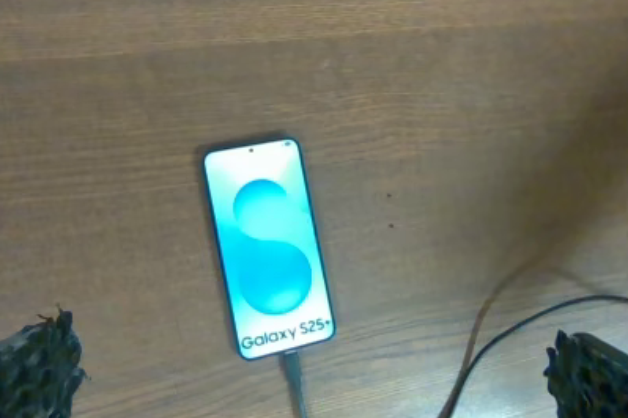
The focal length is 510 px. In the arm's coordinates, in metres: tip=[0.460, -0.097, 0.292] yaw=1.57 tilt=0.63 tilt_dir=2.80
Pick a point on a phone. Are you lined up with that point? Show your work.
Phone: pixel (255, 175)
Where the gripper would land if lowered straight down: (229, 272)
Gap right in the picture ≈ 0.017 m
Gap up in the picture ≈ 0.072 m
Picture right, in the arm's axes = (cos(yaw), sin(yaw)) = (cos(1.57), sin(1.57)) = (0.001, 1.000)
Picture up, in the arm's axes = (-sin(yaw), cos(yaw)) = (-1.000, 0.001)
Move = gap right × picture right + gap up × picture up = 0.017 × (0.001, 1.000) + 0.072 × (-1.000, 0.001) = (-0.072, 0.017) m
New position = tip + move = (0.460, -0.097) + (-0.072, 0.017) = (0.388, -0.080) m
Distance to move = √((-0.072)² + 0.017²) = 0.074 m
Lined up (within 0.02 m)? 0.074 ≥ 0.02, so no
